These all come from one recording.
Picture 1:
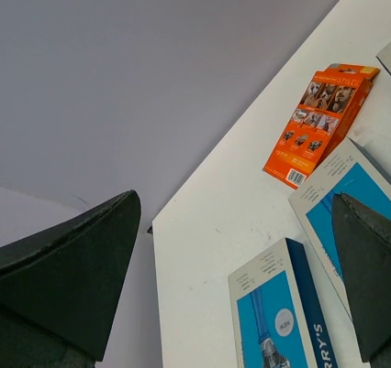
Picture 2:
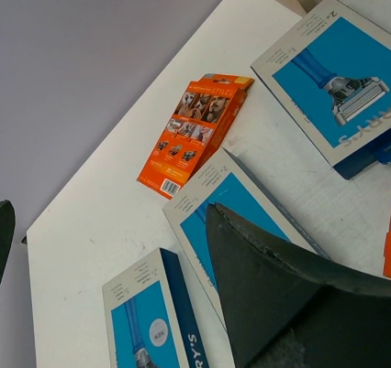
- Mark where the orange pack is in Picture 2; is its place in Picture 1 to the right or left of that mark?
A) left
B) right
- B) right
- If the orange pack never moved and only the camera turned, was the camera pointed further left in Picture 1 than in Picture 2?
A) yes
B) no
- A) yes
